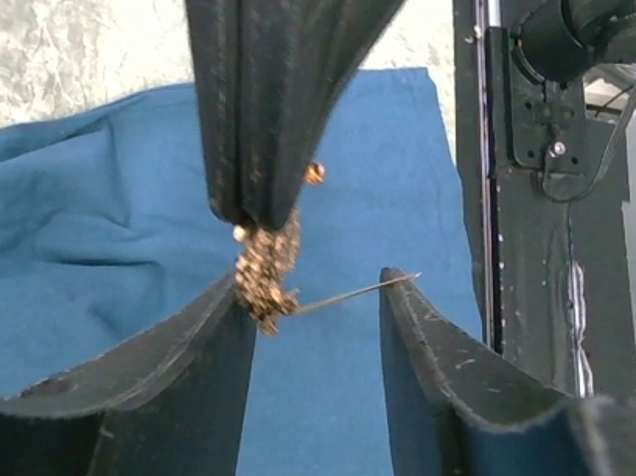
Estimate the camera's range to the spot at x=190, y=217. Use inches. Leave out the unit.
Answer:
14.8
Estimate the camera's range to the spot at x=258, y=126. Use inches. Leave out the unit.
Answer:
3.9
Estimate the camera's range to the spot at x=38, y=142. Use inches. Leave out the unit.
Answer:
13.9
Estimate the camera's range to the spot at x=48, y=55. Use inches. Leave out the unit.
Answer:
14.9
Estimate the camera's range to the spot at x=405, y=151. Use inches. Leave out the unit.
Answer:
16.9
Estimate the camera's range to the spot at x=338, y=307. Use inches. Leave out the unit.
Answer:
15.4
